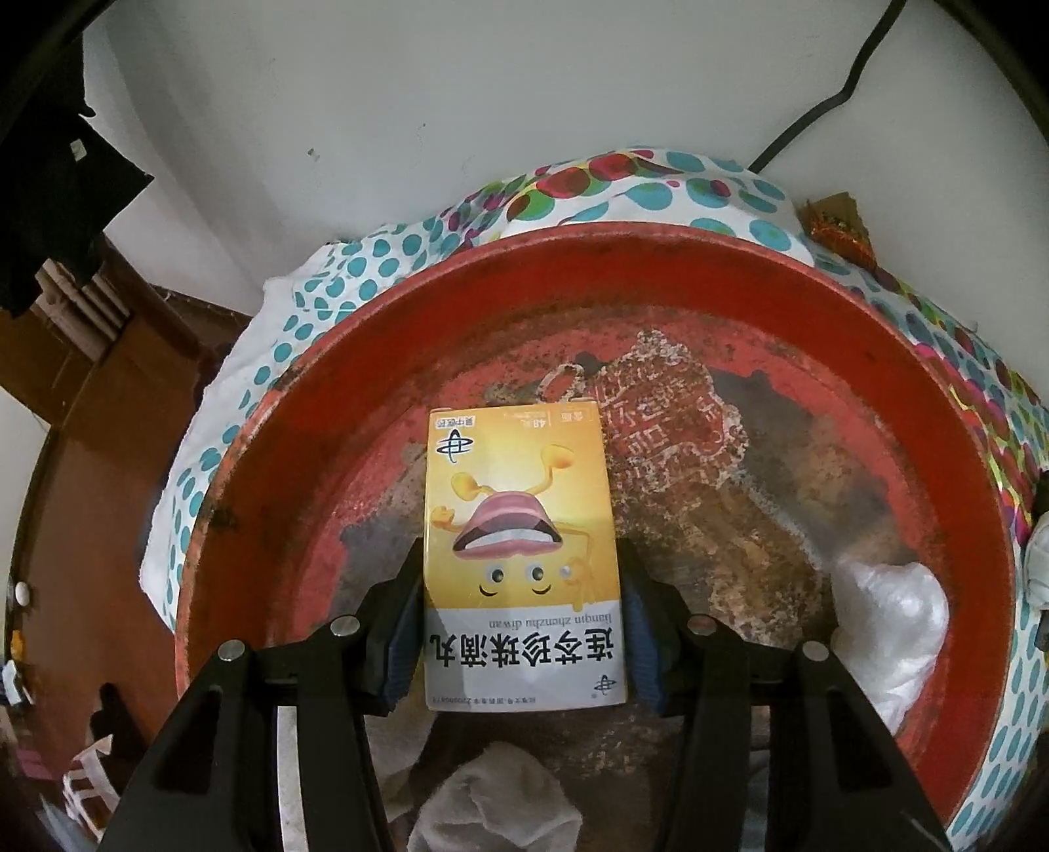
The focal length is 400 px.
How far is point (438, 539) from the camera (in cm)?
10.2
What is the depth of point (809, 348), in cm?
14.6
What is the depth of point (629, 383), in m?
0.15
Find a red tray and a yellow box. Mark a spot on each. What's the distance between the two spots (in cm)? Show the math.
Red tray: pixel (275, 419), depth ~ 11.7 cm
Yellow box: pixel (520, 564), depth ~ 9.8 cm
Offset across the image ~ 9.1 cm
Depth offset = 11.7 - 9.8 = 1.9 cm
Distance = sqrt(offset across the image**2 + depth offset**2) = sqrt(9.1**2 + 1.9**2) = 9.3 cm
